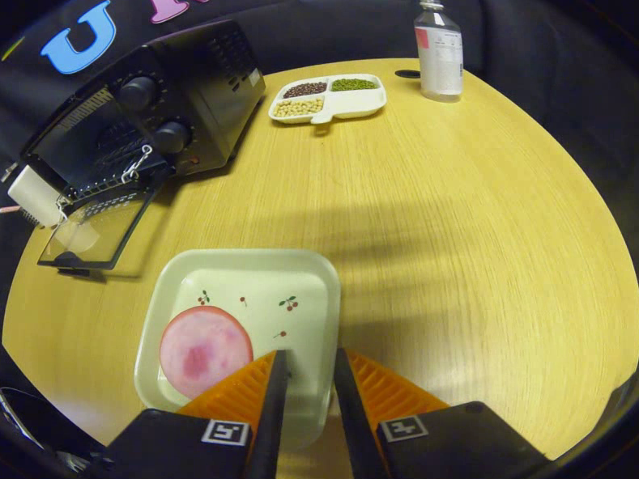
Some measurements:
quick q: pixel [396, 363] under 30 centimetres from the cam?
yes
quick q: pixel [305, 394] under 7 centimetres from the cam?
no
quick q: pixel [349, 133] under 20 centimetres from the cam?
no
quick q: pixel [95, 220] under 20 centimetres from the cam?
no
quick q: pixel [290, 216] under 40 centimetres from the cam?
yes
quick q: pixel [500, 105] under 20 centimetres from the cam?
no
